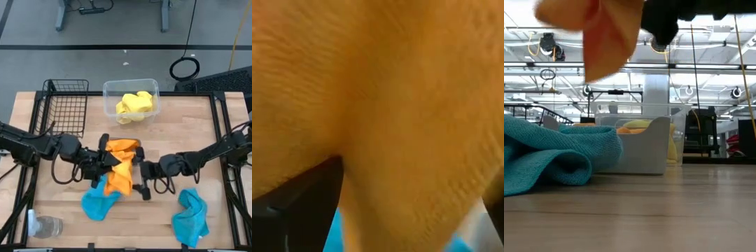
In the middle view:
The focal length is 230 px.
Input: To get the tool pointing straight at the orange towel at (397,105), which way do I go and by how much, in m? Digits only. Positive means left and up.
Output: (0.01, 0.03)
